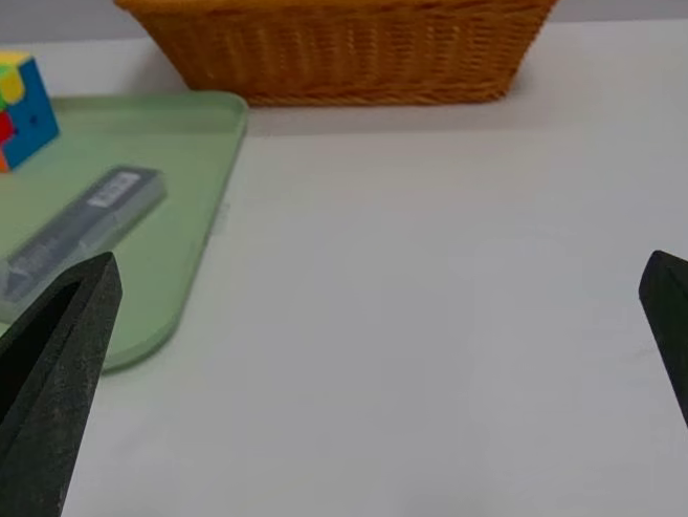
Input: Is the point at x=24, y=164 further back in the scene than the grey case at x=72, y=237?
Output: yes
Input: Compute the depth of the point at x=634, y=199 in camera coordinates. Answer in a sentence.
Output: It's 14.7 in away.
Input: depth from camera for the point at x=550, y=158
Tell me briefly.
Output: 16.2 in or so.
Input: Looking at this photo, would you say the point at x=7, y=238 is nearer to the camera than the point at x=169, y=500?
Output: no
